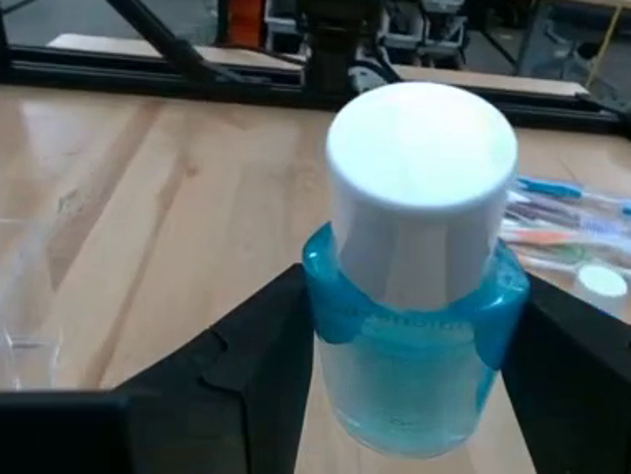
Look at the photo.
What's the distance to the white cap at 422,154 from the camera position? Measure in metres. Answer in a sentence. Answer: The camera is separated from the white cap at 422,154 by 0.069 m.
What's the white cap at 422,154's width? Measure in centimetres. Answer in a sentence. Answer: The real width of the white cap at 422,154 is roughly 2.3 cm.
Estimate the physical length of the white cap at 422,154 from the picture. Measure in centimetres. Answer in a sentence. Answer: The real-world length of the white cap at 422,154 comes to approximately 3.3 cm.
